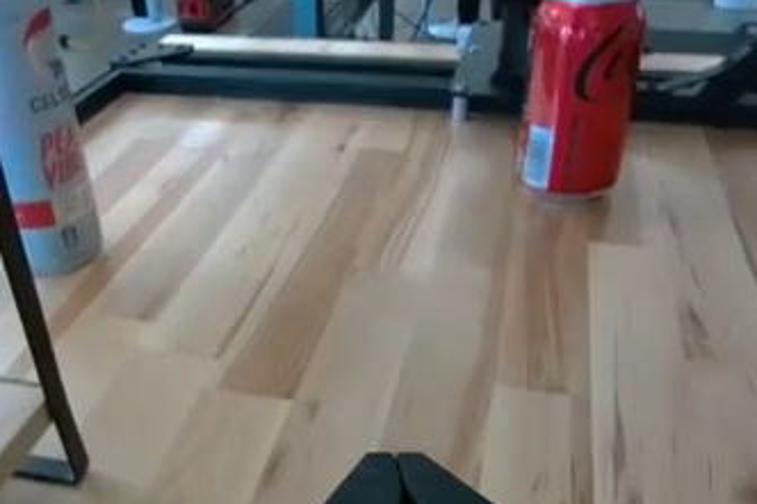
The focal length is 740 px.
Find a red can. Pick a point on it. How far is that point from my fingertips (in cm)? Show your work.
Where the fingertips would meet: pixel (399, 489), depth ~ 11.0 cm
Red can: pixel (587, 42), depth ~ 41.5 cm
Forward = object depth - fingertip depth = 41.5 - 11.0 = 30.5 cm
Right of the fingertips ~ 13.5 cm
Down from the fingertips ~ -19.9 cm
Total distance = sqrt(forward**2 + right**2 + down**2) = sqrt(30.5**2 + 13.5**2 + (-19.9)**2) = 38.8 cm
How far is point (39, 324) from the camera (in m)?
0.26
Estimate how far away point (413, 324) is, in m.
0.39
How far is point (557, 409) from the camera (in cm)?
33.0
